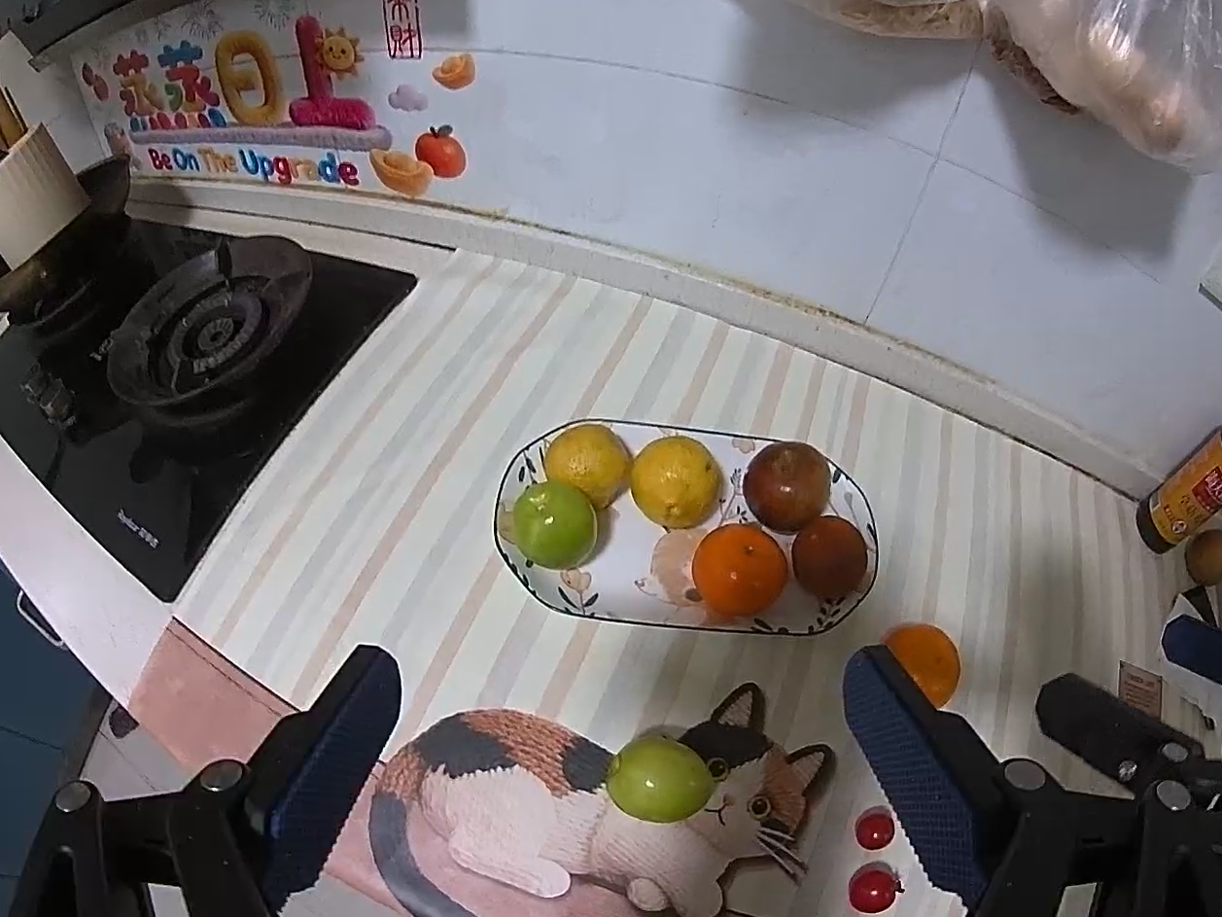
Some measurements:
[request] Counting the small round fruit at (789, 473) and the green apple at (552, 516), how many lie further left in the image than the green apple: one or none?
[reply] none
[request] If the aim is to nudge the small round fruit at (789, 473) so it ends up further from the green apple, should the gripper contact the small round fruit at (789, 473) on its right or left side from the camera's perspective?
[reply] left
